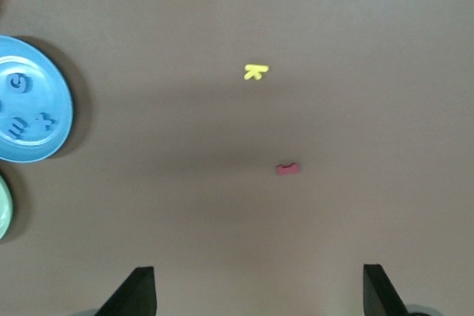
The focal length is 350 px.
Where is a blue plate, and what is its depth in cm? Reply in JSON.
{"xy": [29, 96], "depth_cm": 55.5}
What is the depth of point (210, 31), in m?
0.516
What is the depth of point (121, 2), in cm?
51.1
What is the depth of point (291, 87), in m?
0.534
